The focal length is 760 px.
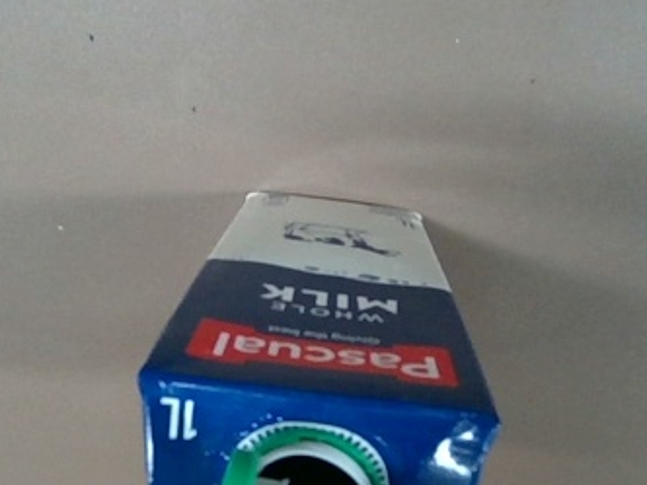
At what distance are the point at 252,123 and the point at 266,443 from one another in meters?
0.202

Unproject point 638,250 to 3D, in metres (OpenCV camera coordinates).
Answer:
(0.135, 0.004, 0.331)

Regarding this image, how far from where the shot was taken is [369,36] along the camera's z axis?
1.021 feet

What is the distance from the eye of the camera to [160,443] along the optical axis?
14.4 centimetres

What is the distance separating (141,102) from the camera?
0.320 meters

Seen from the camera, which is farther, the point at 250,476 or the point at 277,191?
the point at 277,191

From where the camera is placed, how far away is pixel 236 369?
15.0cm

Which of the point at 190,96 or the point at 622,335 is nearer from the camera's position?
the point at 190,96

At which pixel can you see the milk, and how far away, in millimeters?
[314,464], 144 millimeters

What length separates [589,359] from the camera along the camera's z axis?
1.132 ft

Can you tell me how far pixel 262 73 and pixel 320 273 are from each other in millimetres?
128

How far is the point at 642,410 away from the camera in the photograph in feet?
1.151

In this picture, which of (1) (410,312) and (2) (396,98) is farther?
(2) (396,98)

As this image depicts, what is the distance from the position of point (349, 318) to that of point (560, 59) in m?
0.179

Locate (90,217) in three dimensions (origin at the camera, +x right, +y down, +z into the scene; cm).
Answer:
(-10.3, -1.1, 33.3)

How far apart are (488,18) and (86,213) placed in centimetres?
18.6

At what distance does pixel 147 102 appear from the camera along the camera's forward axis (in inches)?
12.59

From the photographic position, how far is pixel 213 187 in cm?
32.9
